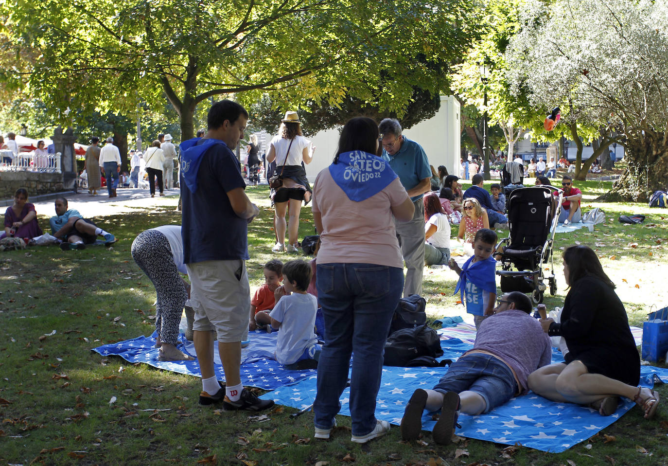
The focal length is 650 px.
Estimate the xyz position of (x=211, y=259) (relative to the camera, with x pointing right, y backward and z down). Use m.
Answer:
(-0.80, -4.21, 0.18)

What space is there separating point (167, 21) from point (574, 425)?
11.2m

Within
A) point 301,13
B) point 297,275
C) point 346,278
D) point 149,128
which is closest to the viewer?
point 346,278

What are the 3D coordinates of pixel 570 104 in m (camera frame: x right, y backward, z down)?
(8.20, -22.53, -4.47)

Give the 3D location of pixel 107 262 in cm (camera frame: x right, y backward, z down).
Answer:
(-359, -1028, 47)

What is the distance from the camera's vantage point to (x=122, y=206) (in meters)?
19.1

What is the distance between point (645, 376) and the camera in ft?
16.1

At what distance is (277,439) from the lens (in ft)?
13.1

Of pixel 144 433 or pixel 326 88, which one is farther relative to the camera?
pixel 326 88

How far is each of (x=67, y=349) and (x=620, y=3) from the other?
19024mm

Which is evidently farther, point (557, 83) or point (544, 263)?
point (557, 83)

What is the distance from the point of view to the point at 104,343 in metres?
6.24

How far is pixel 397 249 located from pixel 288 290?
206 centimetres

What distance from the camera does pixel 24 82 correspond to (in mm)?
13930

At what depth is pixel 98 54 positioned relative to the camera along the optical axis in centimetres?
1411

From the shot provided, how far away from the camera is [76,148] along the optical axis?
33.2m

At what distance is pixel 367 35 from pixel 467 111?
30.3 meters

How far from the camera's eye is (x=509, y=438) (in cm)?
392

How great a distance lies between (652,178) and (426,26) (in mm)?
11034

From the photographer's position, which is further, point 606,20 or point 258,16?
point 606,20

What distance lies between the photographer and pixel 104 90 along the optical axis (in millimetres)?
14359

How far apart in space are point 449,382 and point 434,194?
6129 millimetres

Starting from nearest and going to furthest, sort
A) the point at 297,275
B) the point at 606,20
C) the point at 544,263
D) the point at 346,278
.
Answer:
the point at 346,278, the point at 297,275, the point at 544,263, the point at 606,20
